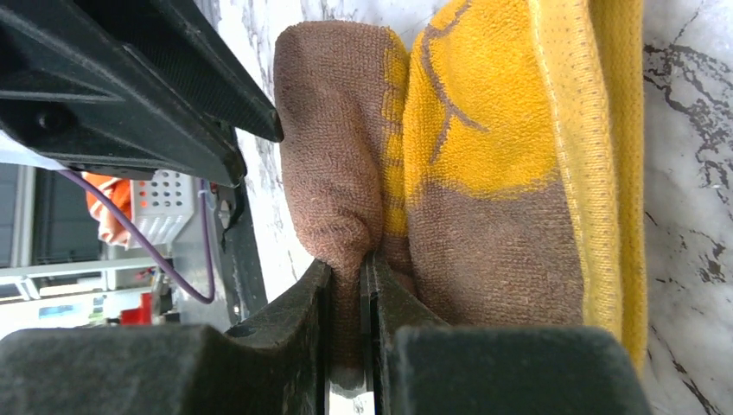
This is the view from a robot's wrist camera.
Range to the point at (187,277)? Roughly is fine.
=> 66 centimeters
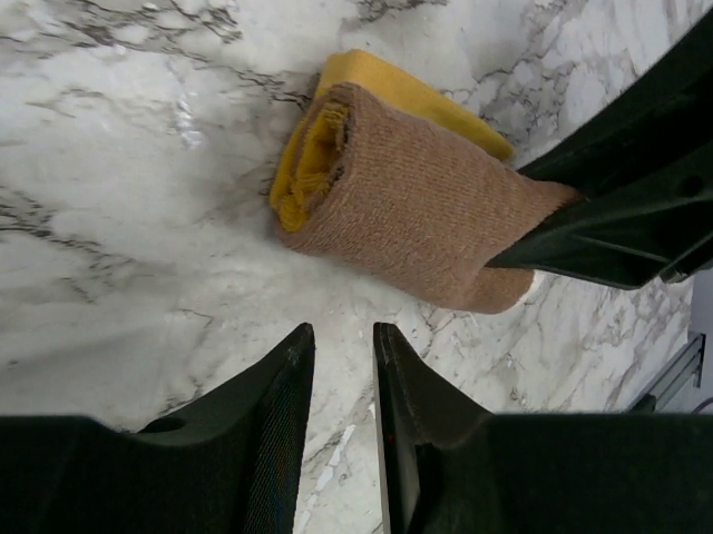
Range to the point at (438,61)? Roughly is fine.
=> 24 centimeters
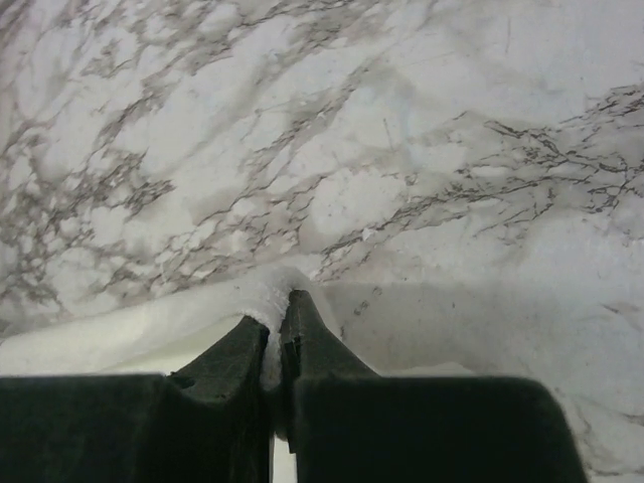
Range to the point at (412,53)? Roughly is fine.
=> 27 centimeters
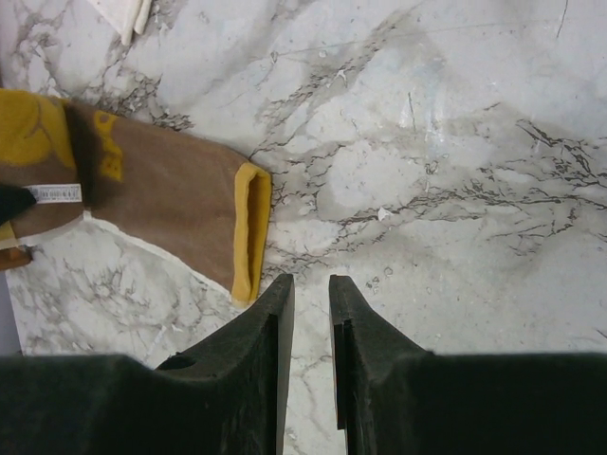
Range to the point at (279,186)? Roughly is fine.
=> 31 centimeters
